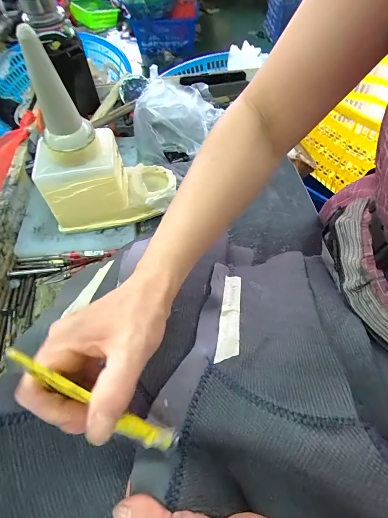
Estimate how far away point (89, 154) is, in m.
0.381
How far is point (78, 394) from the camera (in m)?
0.164
